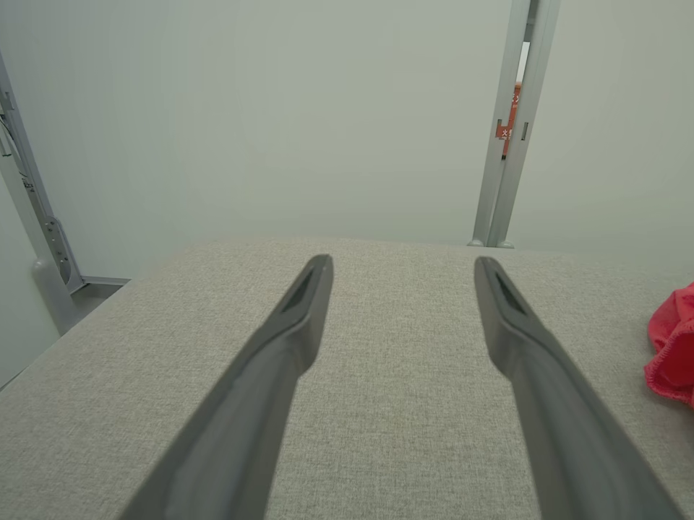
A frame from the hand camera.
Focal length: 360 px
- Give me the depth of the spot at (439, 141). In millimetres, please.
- 675 mm.
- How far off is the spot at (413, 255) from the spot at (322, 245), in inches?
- 4.7 in.
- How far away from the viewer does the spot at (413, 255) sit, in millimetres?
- 438 mm.
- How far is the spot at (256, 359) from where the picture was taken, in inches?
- 2.9 in.
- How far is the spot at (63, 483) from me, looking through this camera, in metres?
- 0.217 m.
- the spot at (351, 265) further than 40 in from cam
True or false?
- False.
